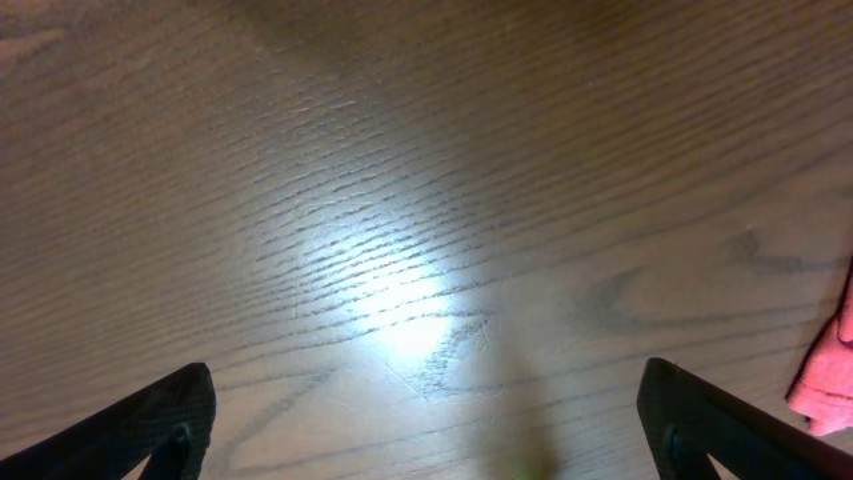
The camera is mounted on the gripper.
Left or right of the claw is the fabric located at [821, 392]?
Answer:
With respect to the fingers, the fabric located at [821, 392] is located on the right.
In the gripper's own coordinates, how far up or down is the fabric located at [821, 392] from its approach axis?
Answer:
For the arm to point straight at the fabric located at [821, 392], its up/down shift in the end effector's frame is 10.7 centimeters down.
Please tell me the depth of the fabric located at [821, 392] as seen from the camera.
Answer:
The distance from the camera to the fabric located at [821, 392] comes out to 24.0 centimeters.
